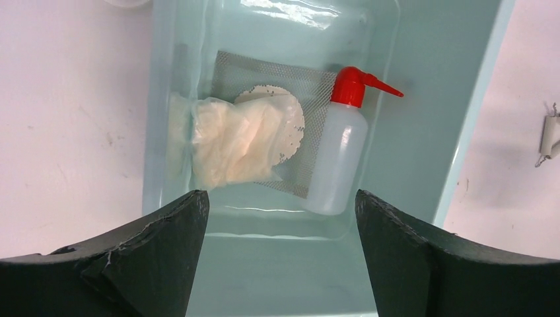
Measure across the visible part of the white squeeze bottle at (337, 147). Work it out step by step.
Physical size ≈ 14.6 cm
Opposite edges: (307, 208), (374, 76)
Apparent size = √((374 - 307)² + (208 - 76)²) = 148 px
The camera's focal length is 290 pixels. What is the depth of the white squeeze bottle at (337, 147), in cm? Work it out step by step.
Distance from the camera = focal length · physical size / apparent size = 290 · 14.6 / 148 = 28.6 cm
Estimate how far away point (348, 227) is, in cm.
32.5
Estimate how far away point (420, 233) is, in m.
0.087
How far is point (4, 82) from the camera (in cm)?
25.5
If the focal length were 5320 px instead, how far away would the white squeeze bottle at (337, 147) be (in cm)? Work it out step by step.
Distance from the camera = focal length · physical size / apparent size = 5320 · 14.6 / 148 = 524.8 cm
